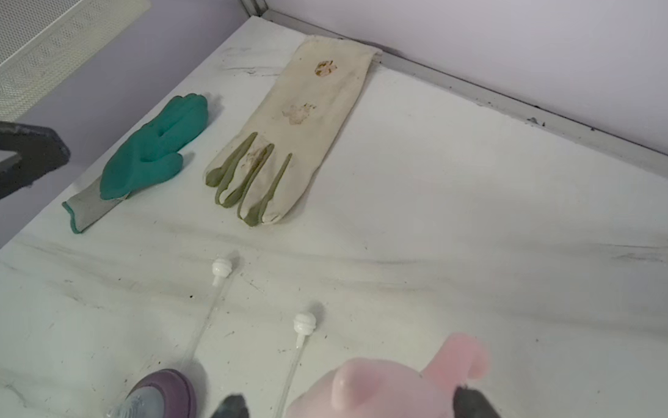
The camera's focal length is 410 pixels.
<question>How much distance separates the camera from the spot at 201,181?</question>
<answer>0.506 m, roughly.</answer>
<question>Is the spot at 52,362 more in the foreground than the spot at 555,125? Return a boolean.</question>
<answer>false</answer>
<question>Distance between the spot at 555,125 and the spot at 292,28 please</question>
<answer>About 0.422 m apart.</answer>
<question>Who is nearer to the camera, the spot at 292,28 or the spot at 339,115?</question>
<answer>The spot at 339,115 is closer.</answer>
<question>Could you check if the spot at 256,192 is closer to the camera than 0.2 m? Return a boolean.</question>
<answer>false</answer>
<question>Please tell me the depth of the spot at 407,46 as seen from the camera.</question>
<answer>Approximately 0.483 m.</answer>
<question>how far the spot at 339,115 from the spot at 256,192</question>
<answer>approx 0.121 m</answer>
